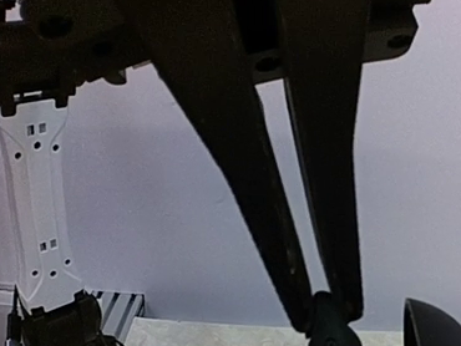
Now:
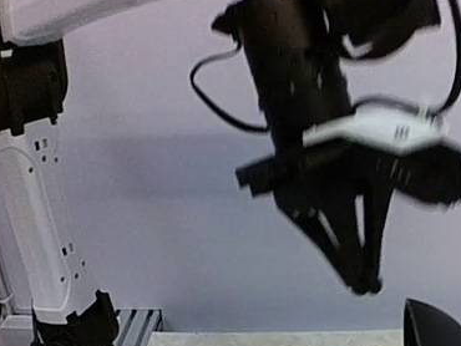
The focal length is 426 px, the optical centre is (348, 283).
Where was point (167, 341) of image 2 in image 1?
[149, 328]
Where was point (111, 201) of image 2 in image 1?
[102, 180]
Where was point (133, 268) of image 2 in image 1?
[119, 250]
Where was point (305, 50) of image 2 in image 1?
moved
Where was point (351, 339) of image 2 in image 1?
hidden
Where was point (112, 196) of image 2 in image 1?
[103, 175]
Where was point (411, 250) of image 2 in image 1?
[400, 253]
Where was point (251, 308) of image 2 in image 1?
[235, 299]
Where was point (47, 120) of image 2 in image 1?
moved
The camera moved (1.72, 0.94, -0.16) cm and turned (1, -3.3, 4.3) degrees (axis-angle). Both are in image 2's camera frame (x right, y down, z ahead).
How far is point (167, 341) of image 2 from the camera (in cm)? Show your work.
Match in image 1: (149, 328)
Lens distortion: too large to triangulate
Estimated depth ≈ 58.4 cm
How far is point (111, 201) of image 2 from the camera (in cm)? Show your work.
Match in image 1: (102, 180)
Lens distortion: too large to triangulate
Estimated depth ≈ 56.3 cm
